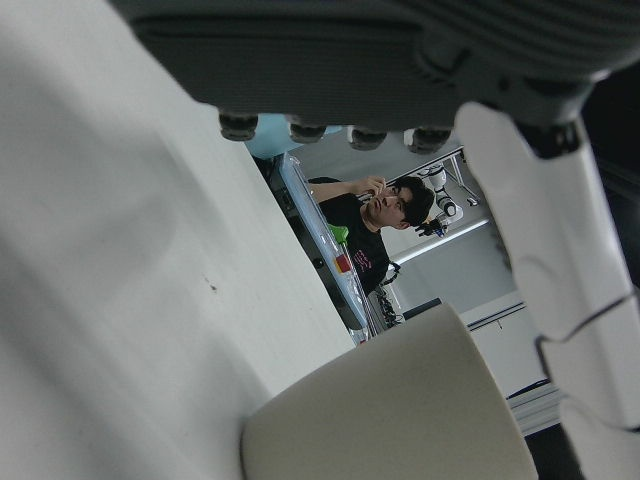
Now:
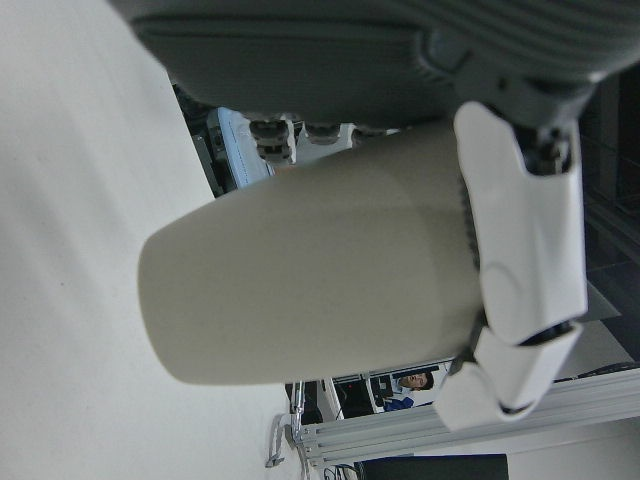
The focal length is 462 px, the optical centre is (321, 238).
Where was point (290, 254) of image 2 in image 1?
out of view
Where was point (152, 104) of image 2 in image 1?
[261, 191]
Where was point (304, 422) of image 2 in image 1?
hidden
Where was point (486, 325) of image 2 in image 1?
on the gripper
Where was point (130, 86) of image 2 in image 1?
[250, 183]
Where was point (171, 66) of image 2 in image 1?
on the gripper
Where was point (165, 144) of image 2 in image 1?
[277, 223]
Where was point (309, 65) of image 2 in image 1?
on the gripper
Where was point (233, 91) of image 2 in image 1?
on the gripper
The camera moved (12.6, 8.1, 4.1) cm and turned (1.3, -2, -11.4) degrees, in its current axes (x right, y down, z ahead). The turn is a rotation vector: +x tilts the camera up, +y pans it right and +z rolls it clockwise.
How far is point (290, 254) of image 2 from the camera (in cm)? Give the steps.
In image 1: out of view, so can't triangulate
Estimated depth ≈ 11.0 cm
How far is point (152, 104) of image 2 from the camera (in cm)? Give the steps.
In image 1: (261, 191)
Lens distortion: small
Corrected for the turn = (261, 191) rotated by (-1.3, 2, 11.4) degrees = (287, 192)
Parallax in x = 287 − 152 = 135 px
Pixels from centre = 287 − 321 = -34 px
Depth = (focal length × move right − pixels from centre × move ahead) ÷ parallax = (462 × 12.6 − (-34) × 4.1) ÷ 135 = (5821.2 − (-139.4)) ÷ 135 = 5960.6 ÷ 135 = 44.2 cm
